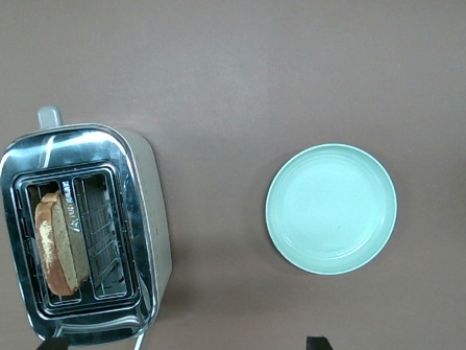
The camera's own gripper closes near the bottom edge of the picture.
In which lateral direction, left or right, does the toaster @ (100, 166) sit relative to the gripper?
left
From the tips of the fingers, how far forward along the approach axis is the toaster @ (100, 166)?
27.6 centimeters
